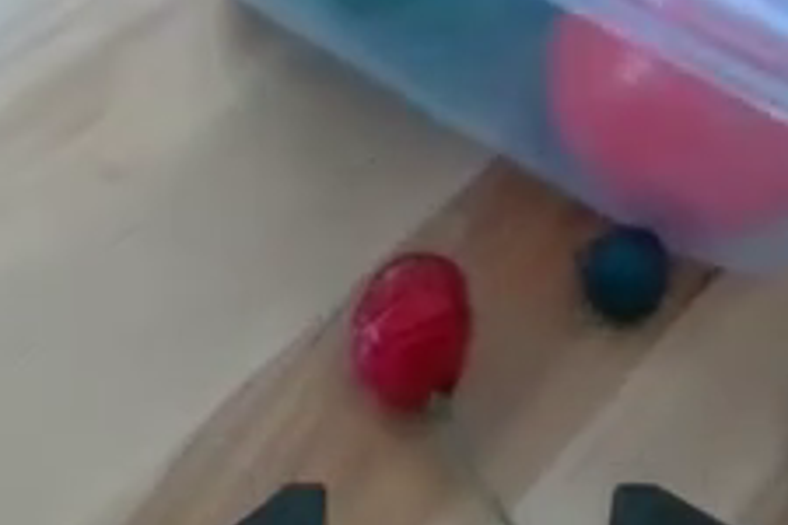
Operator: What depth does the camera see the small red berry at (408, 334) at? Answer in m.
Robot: 0.167 meters.
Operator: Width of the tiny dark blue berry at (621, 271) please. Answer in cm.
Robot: 1.6 centimeters.
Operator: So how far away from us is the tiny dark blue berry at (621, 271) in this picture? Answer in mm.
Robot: 183 millimeters.
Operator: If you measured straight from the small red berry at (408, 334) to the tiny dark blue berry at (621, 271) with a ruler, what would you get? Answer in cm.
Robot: 4.0 centimeters.
